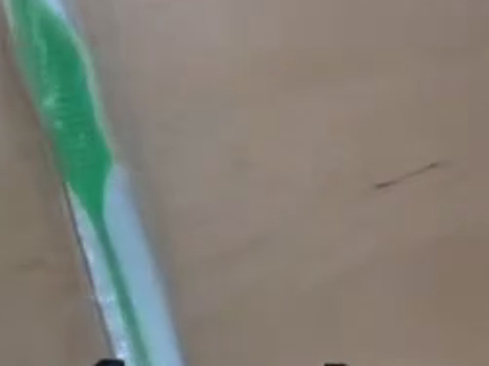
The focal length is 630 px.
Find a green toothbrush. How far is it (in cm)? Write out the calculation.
Location: (96, 215)
Edges: (78, 227), (135, 208)
Span in pixels = sqrt((135 - 78)^2 + (227 - 208)^2) = 60 px
True span ≈ 1.3 cm
Depth = focal length * true span / span in pixels = 630 * 1.3 / 60 = 13.7 cm
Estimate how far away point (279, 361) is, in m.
0.157
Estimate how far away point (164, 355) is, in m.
0.139
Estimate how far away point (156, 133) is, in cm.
13.3
